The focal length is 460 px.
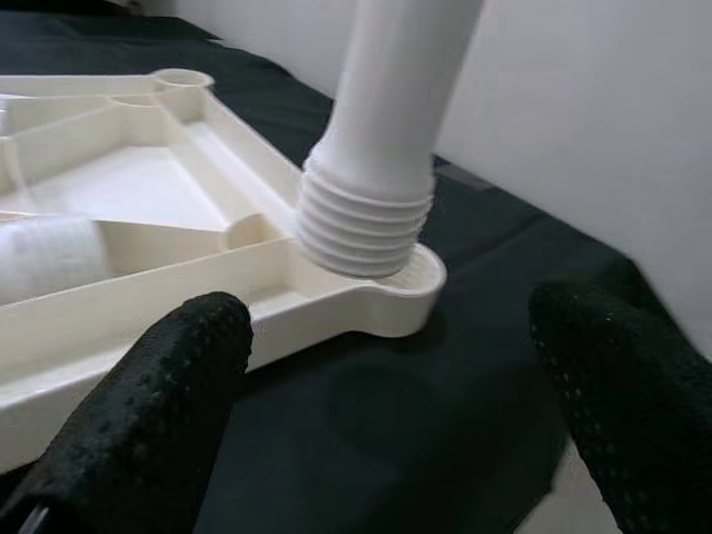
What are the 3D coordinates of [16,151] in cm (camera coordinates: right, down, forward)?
(-21.8, -7.1, 28.4)

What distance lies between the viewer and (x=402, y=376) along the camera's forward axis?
227mm

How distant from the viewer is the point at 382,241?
0.227 metres

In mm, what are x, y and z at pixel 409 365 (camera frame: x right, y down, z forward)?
(25, 52, 233)

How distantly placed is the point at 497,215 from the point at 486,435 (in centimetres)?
21.4

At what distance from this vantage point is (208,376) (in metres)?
0.076

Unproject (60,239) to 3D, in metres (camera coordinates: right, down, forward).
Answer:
(-0.134, -0.011, 0.200)

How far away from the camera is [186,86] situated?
397 mm

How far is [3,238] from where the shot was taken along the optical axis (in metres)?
0.187

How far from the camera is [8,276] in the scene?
0.183 m

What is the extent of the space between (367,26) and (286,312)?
4.77 inches

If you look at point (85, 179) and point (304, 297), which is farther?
point (85, 179)

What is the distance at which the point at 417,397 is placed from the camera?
0.720 feet

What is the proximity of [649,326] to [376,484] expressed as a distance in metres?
0.143

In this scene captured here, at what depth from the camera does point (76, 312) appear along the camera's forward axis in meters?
0.191

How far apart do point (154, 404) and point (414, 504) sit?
170mm

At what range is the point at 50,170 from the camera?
30.3 cm

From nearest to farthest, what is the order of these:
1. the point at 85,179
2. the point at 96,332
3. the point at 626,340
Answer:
1. the point at 626,340
2. the point at 96,332
3. the point at 85,179

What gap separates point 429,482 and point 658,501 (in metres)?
0.157

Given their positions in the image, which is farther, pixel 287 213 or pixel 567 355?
pixel 287 213

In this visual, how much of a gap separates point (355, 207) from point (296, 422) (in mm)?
99

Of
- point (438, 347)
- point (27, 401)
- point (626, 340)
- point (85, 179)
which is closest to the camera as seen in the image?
point (626, 340)
